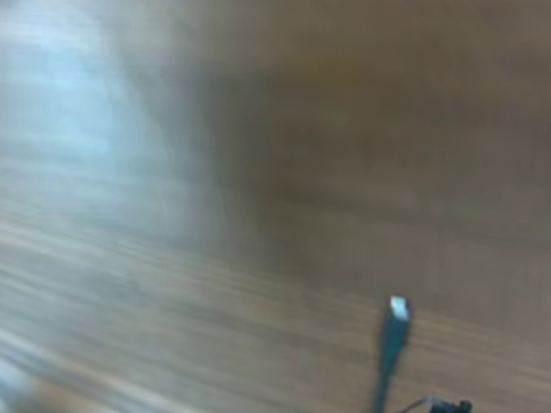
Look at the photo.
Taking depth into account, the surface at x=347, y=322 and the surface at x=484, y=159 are 4.8 in apart.
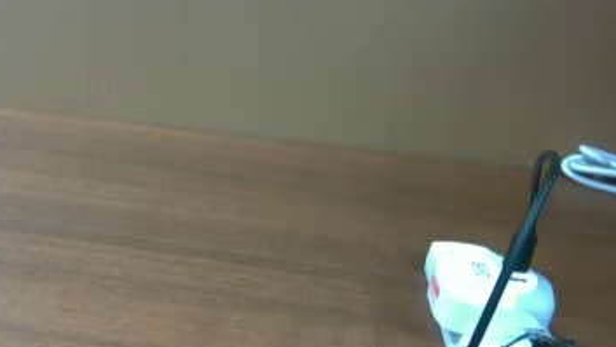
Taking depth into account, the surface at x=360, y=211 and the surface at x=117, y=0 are 12.9 in apart.
